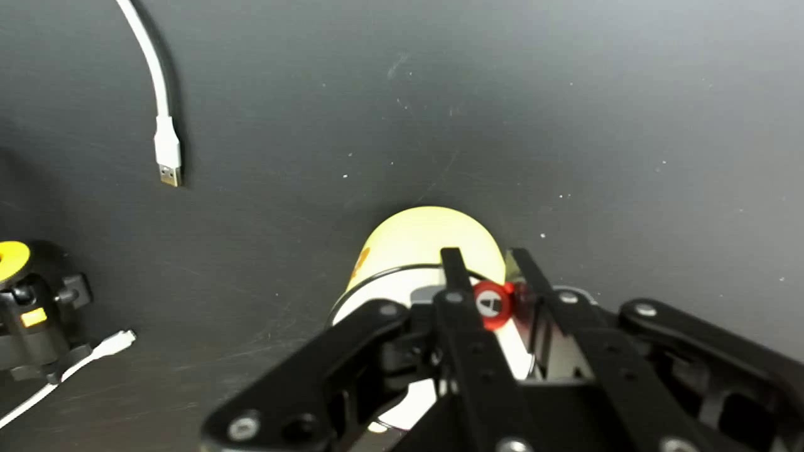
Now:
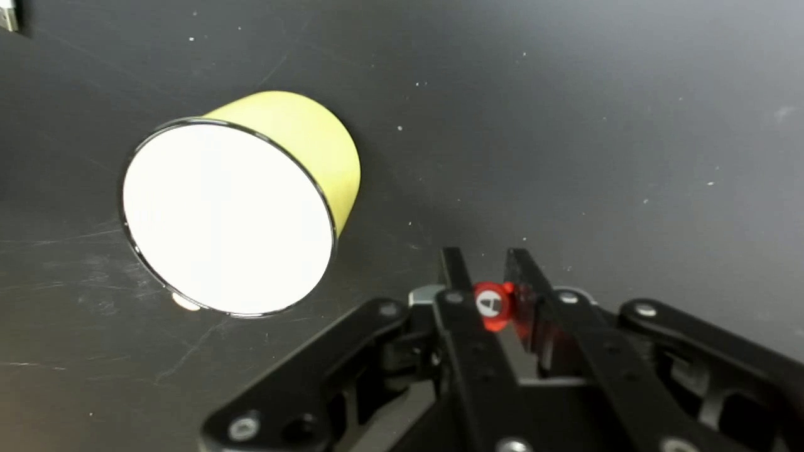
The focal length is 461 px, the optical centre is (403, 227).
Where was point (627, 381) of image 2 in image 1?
on the gripper
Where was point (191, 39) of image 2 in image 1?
[345, 176]
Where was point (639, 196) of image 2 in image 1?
[775, 272]
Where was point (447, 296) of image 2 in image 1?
on the gripper
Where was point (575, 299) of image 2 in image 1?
on the gripper
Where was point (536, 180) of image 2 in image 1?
[674, 267]
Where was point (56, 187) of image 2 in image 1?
[202, 316]
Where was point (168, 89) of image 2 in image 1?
[320, 220]
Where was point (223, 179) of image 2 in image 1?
hidden
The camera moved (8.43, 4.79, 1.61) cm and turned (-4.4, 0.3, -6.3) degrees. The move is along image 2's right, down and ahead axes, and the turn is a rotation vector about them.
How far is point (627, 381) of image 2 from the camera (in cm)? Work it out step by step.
Match in image 1: it moves with the camera, so can't triangulate
Depth by eye ≈ 8.7 cm
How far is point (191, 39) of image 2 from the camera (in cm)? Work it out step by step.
Match in image 1: (345, 176)
Lens distortion: small
With the camera's turn undone = (345, 176) rotated by (4.4, -0.3, 6.3) degrees = (350, 134)
Shift in x = 350 − 191 = 159 px
Pixels from centre = 350 − 403 = -53 px
Depth = (focal length × move right − pixels from centre × move ahead) ÷ shift = (461 × 8.43 − (-53) × 1.61) ÷ 159 = (3886.23 − (-85.33)) ÷ 159 = 3971.56 ÷ 159 = 25.0 cm
